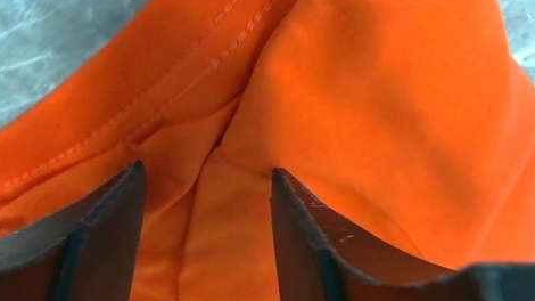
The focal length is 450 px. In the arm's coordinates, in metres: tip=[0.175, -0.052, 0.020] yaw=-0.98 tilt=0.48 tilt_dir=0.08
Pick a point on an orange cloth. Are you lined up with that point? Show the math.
Orange cloth: pixel (326, 41)
Spot straight below the gripper: (205, 172)
Gap right in the image ~ 0.038 m
Gap up in the image ~ 0.044 m
Image right, in the arm's axes = (cos(yaw), sin(yaw)) = (cos(-0.98), sin(-0.98)) = (0.557, -0.830)
Image up, in the arm's axes = (-sin(yaw), cos(yaw)) = (0.830, 0.557)
Move = gap right * image right + gap up * image up = 0.038 * (0.557, -0.830) + 0.044 * (0.830, 0.557) = (0.058, -0.007) m
Goal = tip + move = (0.175, -0.052) + (0.058, -0.007) = (0.233, -0.059) m
Distance to move = sqrt(0.058**2 + (-0.007)**2) = 0.058 m
Lined up (within 0.02 m)? 0.058 >= 0.02, so no
